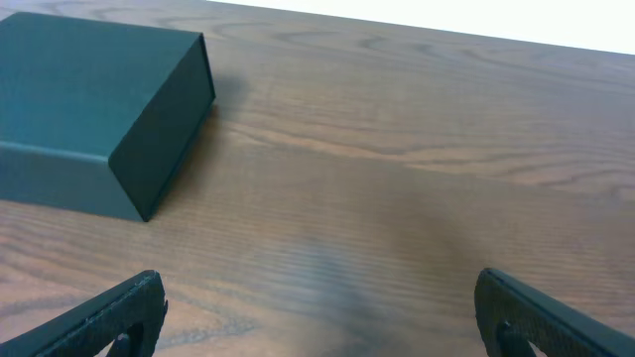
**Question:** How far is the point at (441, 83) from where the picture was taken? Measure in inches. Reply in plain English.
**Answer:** That's 17.8 in.

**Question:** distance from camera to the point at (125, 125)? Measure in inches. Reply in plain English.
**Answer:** The depth is 9.4 in.

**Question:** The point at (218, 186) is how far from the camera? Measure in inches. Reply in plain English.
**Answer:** Somewhere near 12.2 in.

